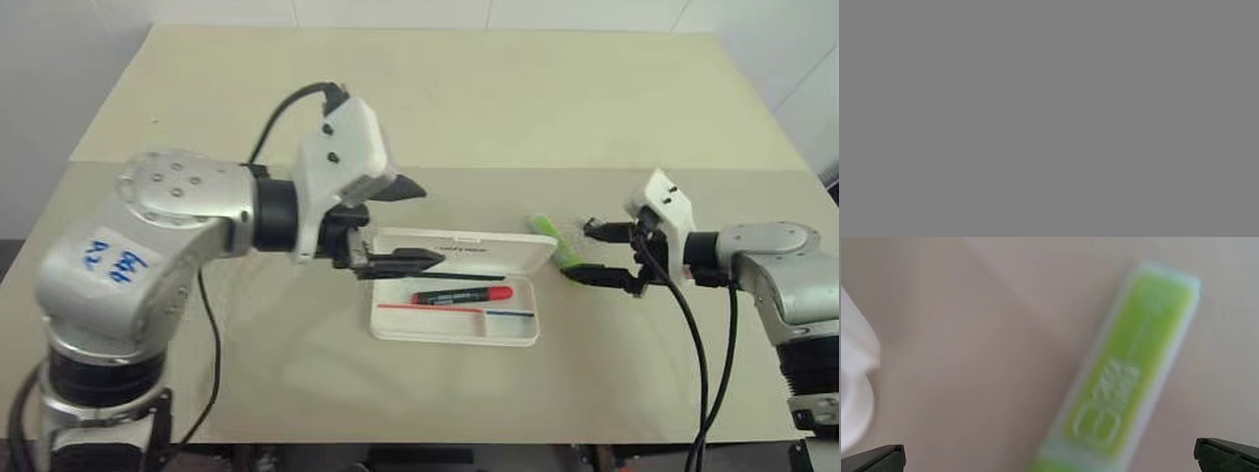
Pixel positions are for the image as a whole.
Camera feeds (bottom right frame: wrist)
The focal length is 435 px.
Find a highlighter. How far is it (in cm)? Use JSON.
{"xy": [1095, 441], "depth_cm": 14.9}
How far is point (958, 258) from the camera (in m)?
0.202
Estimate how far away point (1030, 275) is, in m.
0.193
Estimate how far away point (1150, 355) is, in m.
0.159
